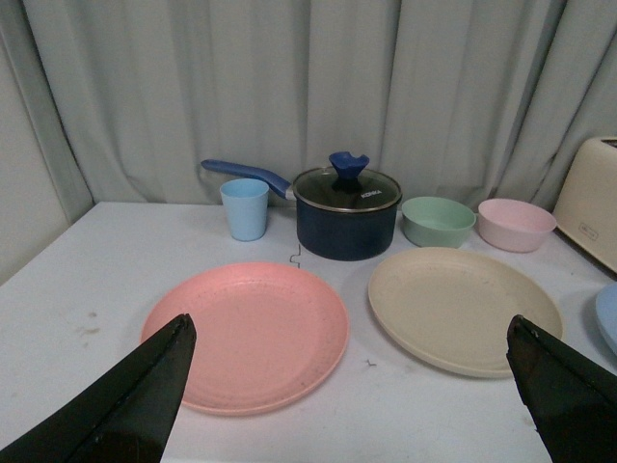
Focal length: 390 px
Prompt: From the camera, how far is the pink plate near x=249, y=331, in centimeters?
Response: Approx. 44.9 centimeters.

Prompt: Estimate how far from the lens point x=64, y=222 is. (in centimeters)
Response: Approx. 65.3 centimeters.

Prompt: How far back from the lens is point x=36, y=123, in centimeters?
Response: Approx. 57.4 centimeters.

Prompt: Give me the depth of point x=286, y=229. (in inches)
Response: Approx. 26.2 inches.

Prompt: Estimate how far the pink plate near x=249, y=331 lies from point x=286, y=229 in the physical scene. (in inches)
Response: Approx. 9.9 inches.

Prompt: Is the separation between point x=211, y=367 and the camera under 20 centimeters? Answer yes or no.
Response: No.

